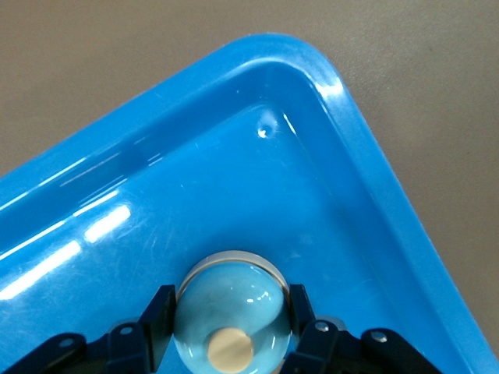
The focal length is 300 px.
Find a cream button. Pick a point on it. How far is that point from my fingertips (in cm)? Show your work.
Where the fingertips would meet: at (231, 298), depth ≈ 16.4 cm
Cream button: at (229, 346), depth ≈ 12.6 cm
Forward = object depth - fingertip depth = 12.6 - 16.4 = -3.8 cm
Right of the fingertips ≈ 0.2 cm
Down from the fingertips ≈ 0.7 cm
Total distance = √(forward² + right² + down²) = √((-3.8)² + 0.2² + 0.7²) = 3.9 cm
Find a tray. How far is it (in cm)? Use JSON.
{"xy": [250, 152], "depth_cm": 16.4}
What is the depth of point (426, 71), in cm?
16.8
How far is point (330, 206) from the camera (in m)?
0.166
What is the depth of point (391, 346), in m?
0.099
